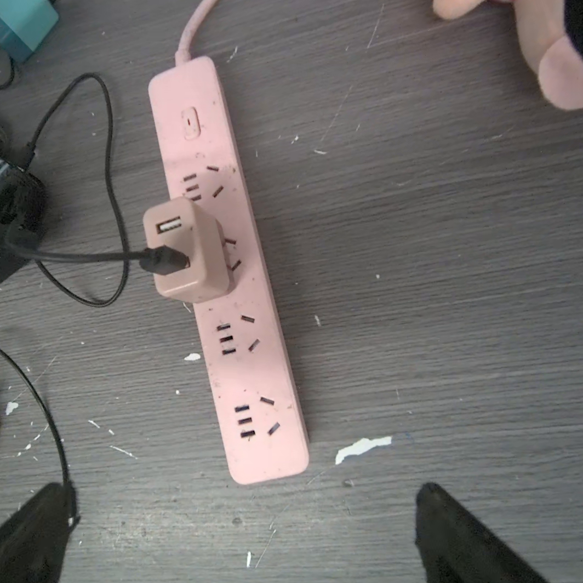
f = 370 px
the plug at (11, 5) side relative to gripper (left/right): left
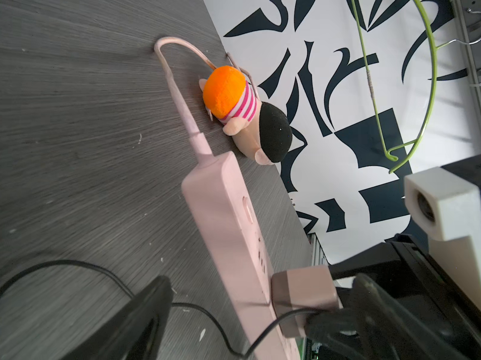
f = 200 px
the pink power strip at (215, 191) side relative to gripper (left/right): left
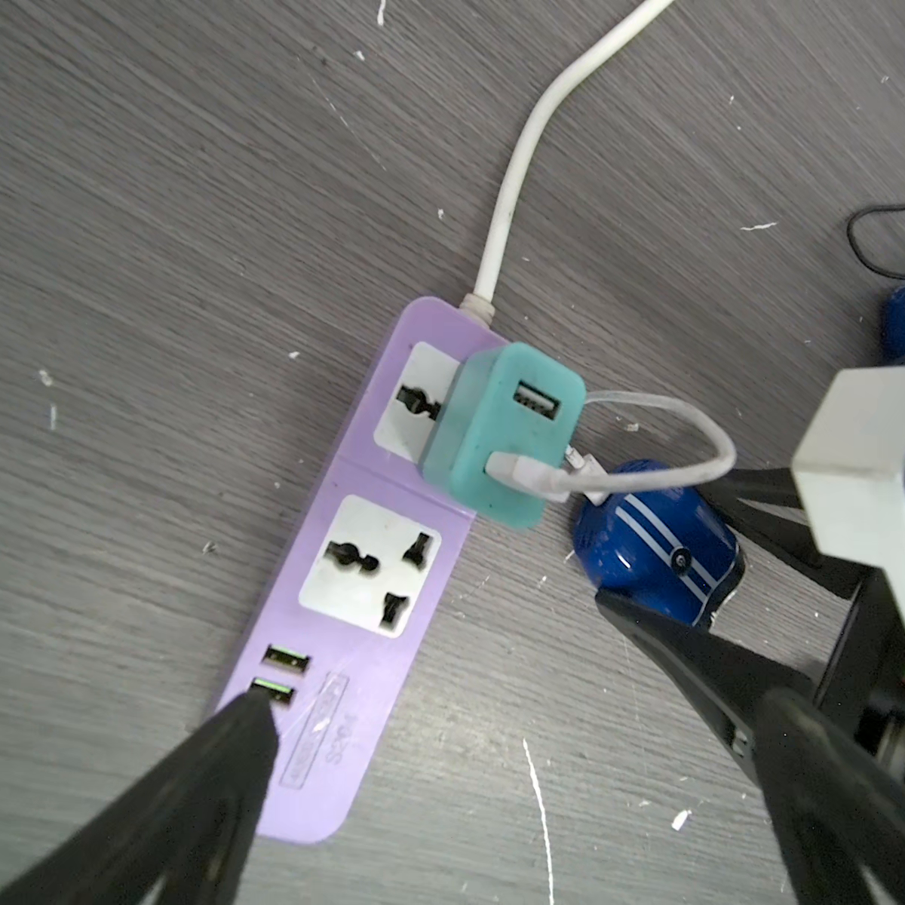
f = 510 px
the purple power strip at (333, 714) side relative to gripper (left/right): left
